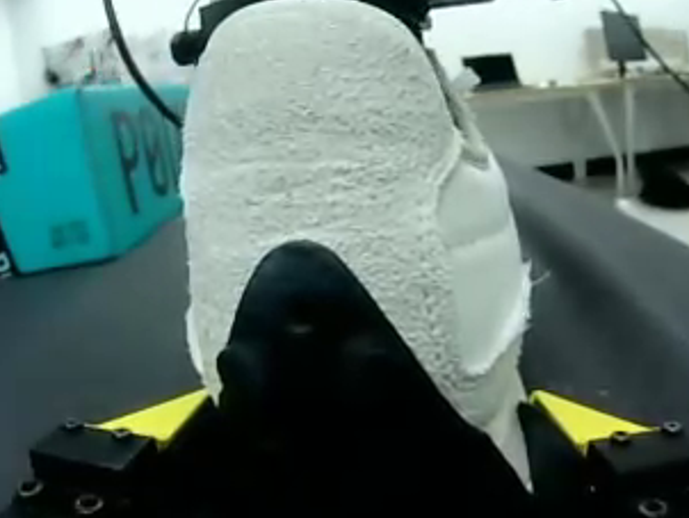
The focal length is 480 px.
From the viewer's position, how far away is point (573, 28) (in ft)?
9.336

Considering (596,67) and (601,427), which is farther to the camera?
(596,67)

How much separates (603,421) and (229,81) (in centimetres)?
10.2

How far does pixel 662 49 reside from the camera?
9.411 feet

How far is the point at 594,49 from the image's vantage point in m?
2.867

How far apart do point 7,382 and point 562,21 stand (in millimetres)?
3574

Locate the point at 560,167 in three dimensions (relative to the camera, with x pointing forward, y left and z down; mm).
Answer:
(3237, -1577, -655)

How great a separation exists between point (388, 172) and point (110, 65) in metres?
3.585

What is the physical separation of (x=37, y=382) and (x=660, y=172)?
126.29 inches

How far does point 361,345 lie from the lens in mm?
74

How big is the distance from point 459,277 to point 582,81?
3.204 meters

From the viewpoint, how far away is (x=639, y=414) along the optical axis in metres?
0.123

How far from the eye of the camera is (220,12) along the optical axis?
0.147m

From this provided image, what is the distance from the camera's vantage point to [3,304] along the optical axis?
334mm

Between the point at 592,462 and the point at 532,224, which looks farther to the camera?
the point at 532,224

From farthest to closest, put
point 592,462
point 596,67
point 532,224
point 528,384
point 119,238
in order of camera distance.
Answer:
point 596,67, point 119,238, point 532,224, point 528,384, point 592,462

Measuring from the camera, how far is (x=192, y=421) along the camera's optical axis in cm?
9.3

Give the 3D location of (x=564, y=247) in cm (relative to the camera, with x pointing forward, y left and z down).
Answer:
(25.7, -12.6, -0.5)

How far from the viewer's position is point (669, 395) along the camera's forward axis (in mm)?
125

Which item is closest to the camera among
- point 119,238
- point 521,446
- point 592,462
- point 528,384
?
point 592,462

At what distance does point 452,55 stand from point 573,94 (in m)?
0.886

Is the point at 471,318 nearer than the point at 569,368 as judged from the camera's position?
Yes

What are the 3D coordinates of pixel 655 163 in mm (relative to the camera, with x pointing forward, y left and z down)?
(3134, -2418, -714)
